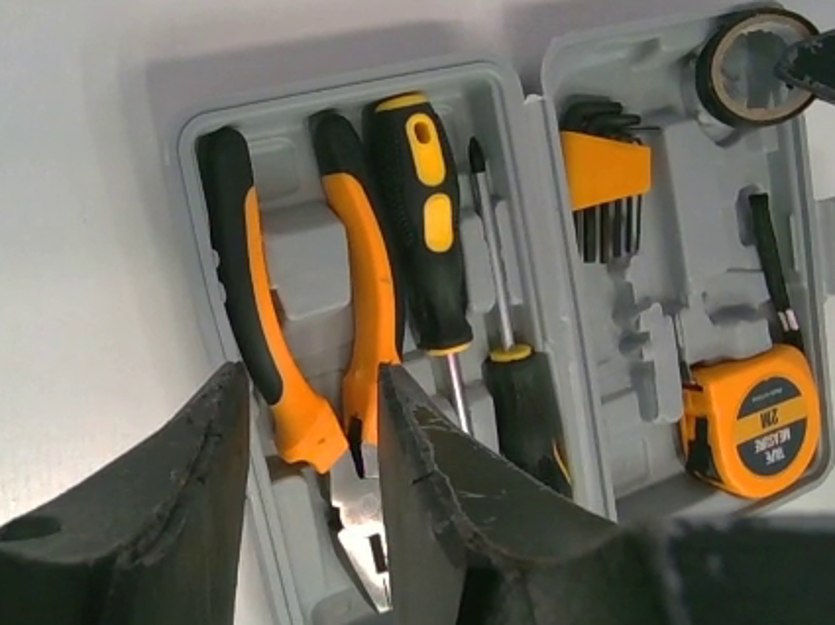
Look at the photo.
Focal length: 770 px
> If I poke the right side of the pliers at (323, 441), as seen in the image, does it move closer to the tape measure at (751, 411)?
no
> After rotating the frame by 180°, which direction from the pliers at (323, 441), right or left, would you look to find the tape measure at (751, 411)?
left
